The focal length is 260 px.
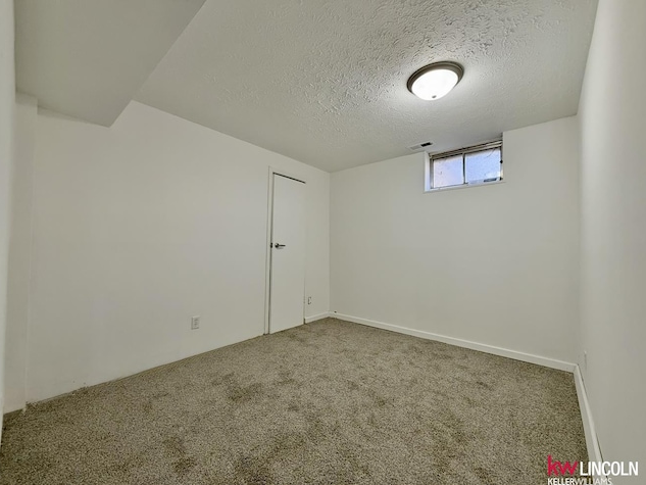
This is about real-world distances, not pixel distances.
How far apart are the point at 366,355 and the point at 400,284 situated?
1.21 m

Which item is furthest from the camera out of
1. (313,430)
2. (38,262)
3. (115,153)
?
(115,153)

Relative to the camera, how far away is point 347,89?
6.75 feet

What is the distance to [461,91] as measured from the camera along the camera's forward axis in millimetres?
2073

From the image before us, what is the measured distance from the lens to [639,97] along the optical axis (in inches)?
30.8

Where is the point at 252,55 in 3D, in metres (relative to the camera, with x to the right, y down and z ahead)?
(-0.46, -1.22, 1.71)

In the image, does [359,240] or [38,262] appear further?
[359,240]

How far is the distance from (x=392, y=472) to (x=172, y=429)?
1.27m

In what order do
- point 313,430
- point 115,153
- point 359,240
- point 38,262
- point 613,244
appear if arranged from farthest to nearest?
point 359,240, point 115,153, point 38,262, point 313,430, point 613,244

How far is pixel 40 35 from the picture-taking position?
47.8 inches

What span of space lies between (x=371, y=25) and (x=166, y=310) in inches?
108

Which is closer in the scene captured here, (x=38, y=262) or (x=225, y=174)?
(x=38, y=262)

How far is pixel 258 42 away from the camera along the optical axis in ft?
5.26

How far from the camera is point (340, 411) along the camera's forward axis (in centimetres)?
173

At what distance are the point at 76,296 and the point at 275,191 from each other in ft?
7.23

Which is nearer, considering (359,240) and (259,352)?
(259,352)

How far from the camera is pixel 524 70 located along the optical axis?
1823mm

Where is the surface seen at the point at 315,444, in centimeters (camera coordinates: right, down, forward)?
(-4, 112, 144)

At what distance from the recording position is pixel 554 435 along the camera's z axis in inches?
59.8

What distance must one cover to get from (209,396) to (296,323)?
1855mm

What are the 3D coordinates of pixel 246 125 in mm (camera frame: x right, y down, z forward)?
(-790, -1210, 2687)

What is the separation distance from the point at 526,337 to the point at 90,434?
3556 millimetres

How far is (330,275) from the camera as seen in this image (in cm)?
432
